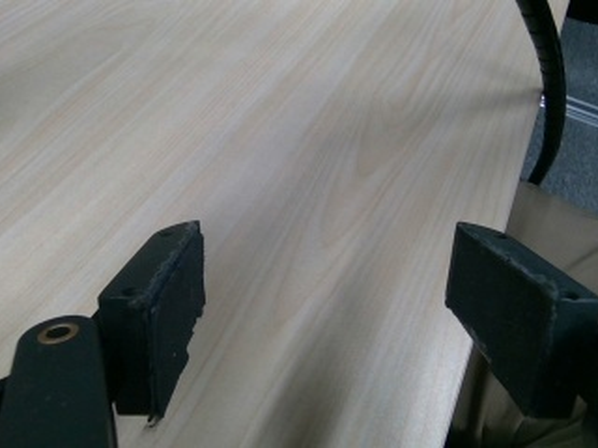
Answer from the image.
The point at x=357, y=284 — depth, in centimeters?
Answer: Its depth is about 16.4cm.
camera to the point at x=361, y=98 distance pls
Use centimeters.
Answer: Around 22.3cm.
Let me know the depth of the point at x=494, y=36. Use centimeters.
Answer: I'd say 26.3cm.
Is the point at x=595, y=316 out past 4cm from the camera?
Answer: yep
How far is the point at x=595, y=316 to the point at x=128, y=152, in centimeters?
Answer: I'd say 18.7cm.
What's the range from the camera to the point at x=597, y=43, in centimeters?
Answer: The depth is 135.0cm.
